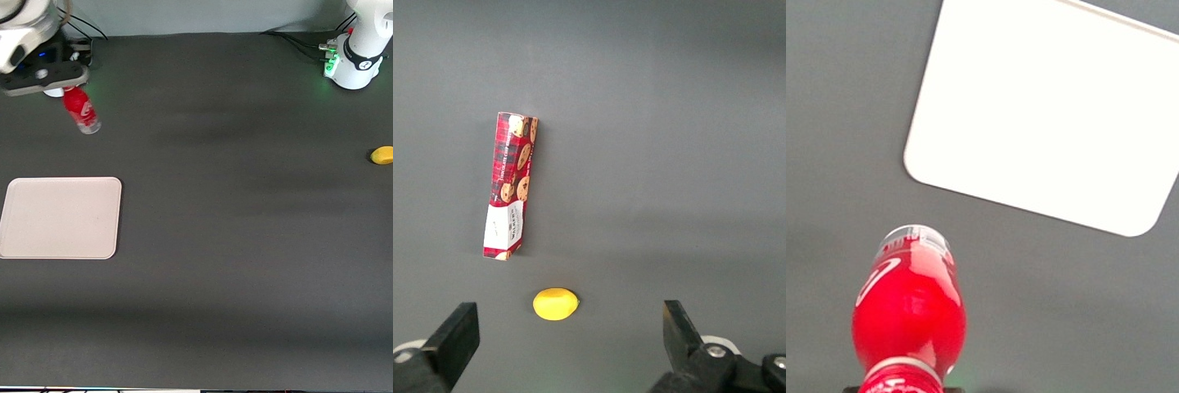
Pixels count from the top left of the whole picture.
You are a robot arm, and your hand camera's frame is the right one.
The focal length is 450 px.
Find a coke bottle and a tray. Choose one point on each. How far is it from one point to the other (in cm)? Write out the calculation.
Coke bottle: at (908, 311), depth ≈ 17.2 cm
Tray: at (1061, 119), depth ≈ 60.1 cm
Gap across the image ≈ 28.1 cm
Depth gap = 60.1 - 17.2 = 42.9 cm
Straight-line distance = √(gap across the image² + depth gap²) = √(28.1² + 42.9²) = 51.3 cm
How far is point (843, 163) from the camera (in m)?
0.601
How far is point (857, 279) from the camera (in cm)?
66.5
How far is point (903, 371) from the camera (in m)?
0.136
